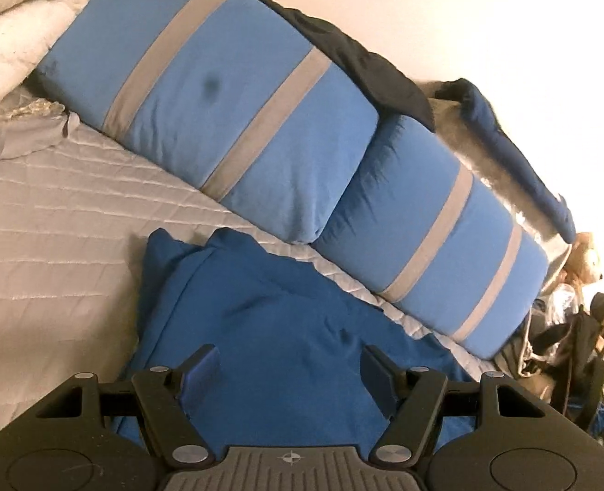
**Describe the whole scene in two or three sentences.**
A gripper with two dark fingers is held over a piece of dark blue fabric lying on a quilted, light-coloured cover. Behind the fabric are two striped cushions, with dark cloth items draped along the top of them. A pale wall is in the background, and there is a jumble of items at the right edge.

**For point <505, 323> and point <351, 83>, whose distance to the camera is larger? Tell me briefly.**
Point <505, 323> is further away.

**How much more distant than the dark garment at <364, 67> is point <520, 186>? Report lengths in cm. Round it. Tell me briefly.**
Something like 15 centimeters.

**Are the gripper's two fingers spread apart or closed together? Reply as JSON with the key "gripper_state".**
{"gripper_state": "spread apart"}

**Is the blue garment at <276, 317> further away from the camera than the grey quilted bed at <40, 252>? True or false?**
True.

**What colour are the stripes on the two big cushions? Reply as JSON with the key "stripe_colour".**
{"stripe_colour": "grey"}

